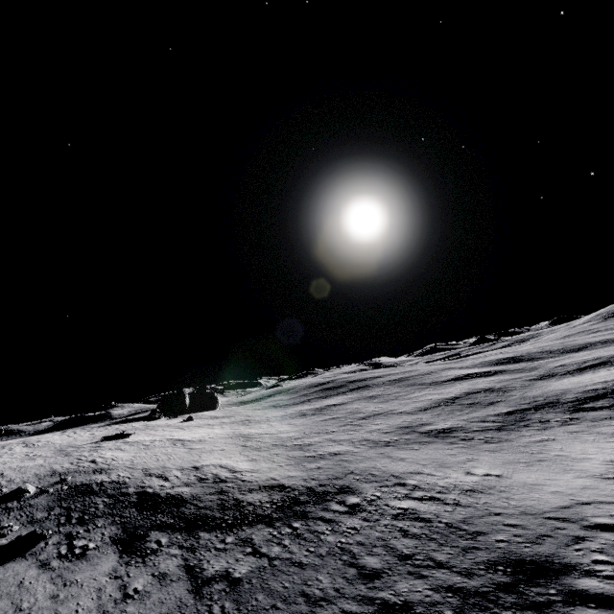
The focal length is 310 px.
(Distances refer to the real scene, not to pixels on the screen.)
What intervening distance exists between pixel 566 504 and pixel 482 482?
481cm

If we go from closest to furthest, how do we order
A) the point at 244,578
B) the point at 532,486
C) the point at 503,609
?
the point at 503,609 < the point at 244,578 < the point at 532,486

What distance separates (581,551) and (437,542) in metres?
5.59

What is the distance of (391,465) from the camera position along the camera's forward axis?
25.5 metres

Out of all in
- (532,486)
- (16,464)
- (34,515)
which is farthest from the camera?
(16,464)

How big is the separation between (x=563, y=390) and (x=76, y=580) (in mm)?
48130

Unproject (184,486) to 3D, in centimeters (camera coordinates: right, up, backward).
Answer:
(-1073, -1577, -2692)

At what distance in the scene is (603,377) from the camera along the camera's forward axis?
3822cm

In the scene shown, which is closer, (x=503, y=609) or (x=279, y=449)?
(x=503, y=609)

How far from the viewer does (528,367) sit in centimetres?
6134

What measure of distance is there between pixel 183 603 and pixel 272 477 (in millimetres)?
13485

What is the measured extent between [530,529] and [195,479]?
25.7 meters

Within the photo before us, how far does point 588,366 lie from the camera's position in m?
49.1

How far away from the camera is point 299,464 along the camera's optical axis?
97.1 feet

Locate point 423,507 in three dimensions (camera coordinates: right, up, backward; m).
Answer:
(6.89, -11.88, -18.14)

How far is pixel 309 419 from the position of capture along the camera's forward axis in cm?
5541

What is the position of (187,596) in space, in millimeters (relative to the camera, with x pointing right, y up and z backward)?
(-5705, -13816, -14664)

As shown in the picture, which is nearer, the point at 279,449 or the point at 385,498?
the point at 385,498

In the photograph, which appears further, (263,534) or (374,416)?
(374,416)

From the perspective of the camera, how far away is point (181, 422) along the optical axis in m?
68.9

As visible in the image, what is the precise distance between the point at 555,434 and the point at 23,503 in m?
43.7

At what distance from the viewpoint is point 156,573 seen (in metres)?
16.6

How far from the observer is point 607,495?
15492 mm
